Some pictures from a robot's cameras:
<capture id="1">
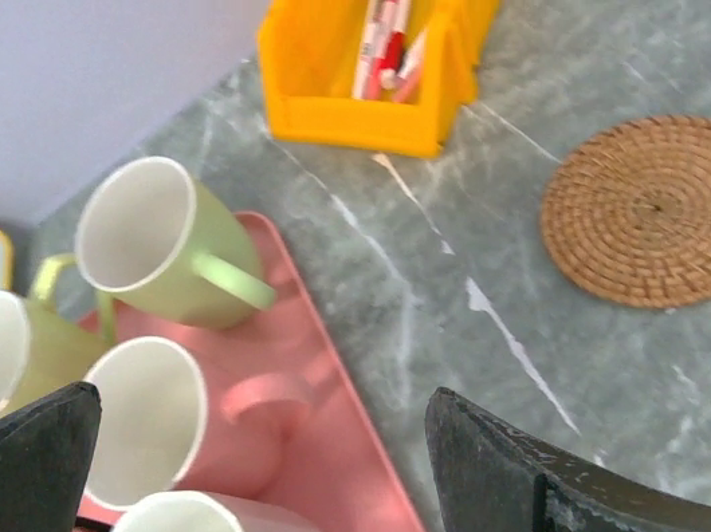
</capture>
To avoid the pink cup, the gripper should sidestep right.
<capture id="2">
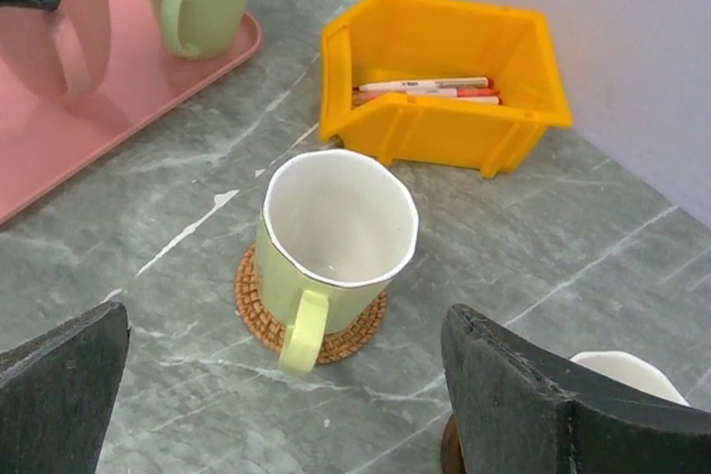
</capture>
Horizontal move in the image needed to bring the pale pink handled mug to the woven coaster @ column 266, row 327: right.
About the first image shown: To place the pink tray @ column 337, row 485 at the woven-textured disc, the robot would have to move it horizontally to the right in the image.
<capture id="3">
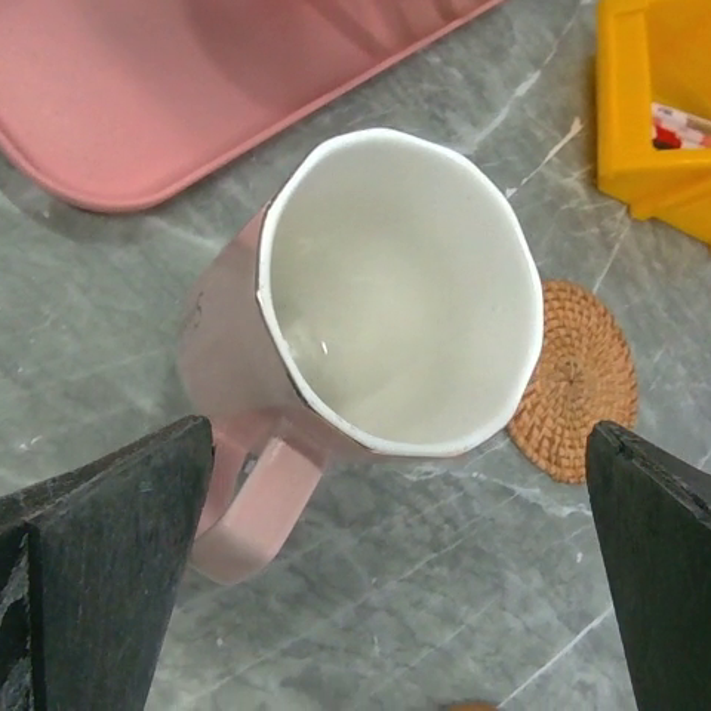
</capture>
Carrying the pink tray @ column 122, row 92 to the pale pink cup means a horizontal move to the right in the frame.
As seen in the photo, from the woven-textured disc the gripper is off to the left.
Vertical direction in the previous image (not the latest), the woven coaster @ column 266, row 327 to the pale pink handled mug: up.
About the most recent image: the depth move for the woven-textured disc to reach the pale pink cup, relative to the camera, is closer
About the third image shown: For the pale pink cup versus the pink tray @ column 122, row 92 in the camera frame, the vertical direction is down.
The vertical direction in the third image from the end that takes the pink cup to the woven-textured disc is up.
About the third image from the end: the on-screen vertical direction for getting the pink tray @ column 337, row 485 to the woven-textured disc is up
